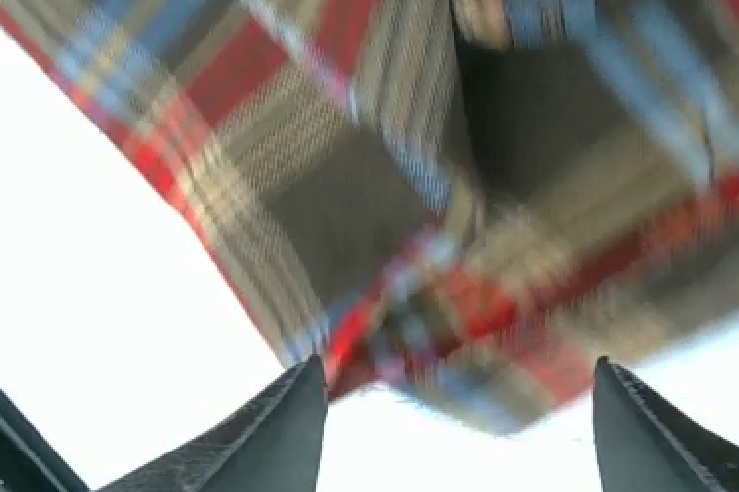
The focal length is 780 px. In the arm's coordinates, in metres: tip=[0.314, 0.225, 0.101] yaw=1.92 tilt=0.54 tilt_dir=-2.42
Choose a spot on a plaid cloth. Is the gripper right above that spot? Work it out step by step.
Plaid cloth: at (502, 87)
Where the gripper would land: (518, 249)
Gap right in the picture ≈ -0.005 m
Gap up in the picture ≈ 0.044 m
Picture right, in the arm's axes = (cos(yaw), sin(yaw)) = (cos(1.92), sin(1.92)) = (-0.342, 0.940)
Picture up, in the arm's axes = (-sin(yaw), cos(yaw)) = (-0.940, -0.342)
Move = gap right * picture right + gap up * picture up = -0.005 * (-0.342, 0.940) + 0.044 * (-0.940, -0.342) = (-0.040, -0.020) m
New position = tip + move = (0.314, 0.225) + (-0.040, -0.020) = (0.274, 0.205) m
Length of the move = sqrt((-0.040)^2 + (-0.020)^2) = 0.045 m
Lined up (within 0.02 m)? 0.045 >= 0.02, so no
